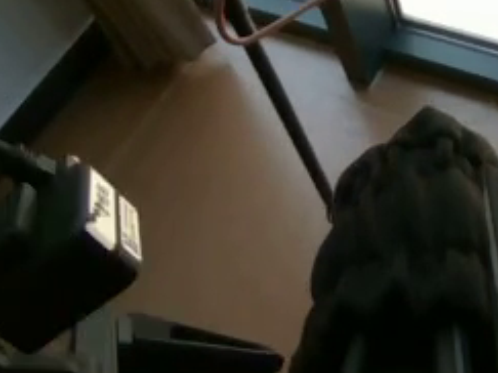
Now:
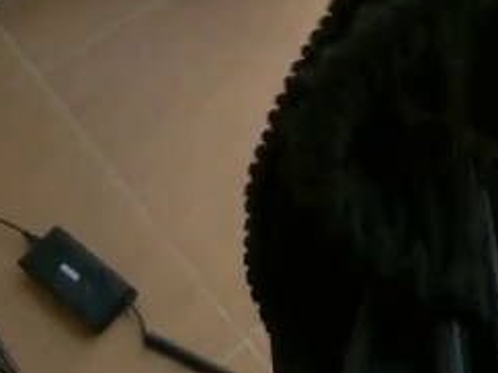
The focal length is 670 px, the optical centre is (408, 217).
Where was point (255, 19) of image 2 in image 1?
[177, 179]
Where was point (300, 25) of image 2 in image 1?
[219, 169]
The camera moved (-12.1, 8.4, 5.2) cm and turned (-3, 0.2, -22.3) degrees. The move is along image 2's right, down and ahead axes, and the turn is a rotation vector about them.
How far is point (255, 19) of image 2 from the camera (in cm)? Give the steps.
In image 1: (177, 179)
Lens distortion: small
Without the rotation = (177, 179) rotated by (3, -0.2, 22.3) degrees = (211, 58)
Disparity in x = 211 − 255 = -44 px
Pixels from centre = 211 − 408 = -197 px
Depth = (focal length × move right − pixels from centre × move ahead) / disparity = (670 × (-12.1) − (-197) × 5.2) / (-44) = (-8107 − (-1024.4)) / (-44) = -7082.6 / (-44) = 161.0 cm
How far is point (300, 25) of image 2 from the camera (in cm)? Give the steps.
In image 1: (219, 169)
Lens distortion: small
Without the rotation = (219, 169) rotated by (3, -0.2, 22.3) degrees = (254, 65)
Disparity in x = 254 − 300 = -46 px
Pixels from centre = 254 − 408 = -154 px
Depth = (focal length × move right − pixels from centre × move ahead) / disparity = (670 × (-12.1) − (-154) × 5.2) / (-46) = (-8107 − (-800.8)) / (-46) = -7306.2 / (-46) = 158.8 cm
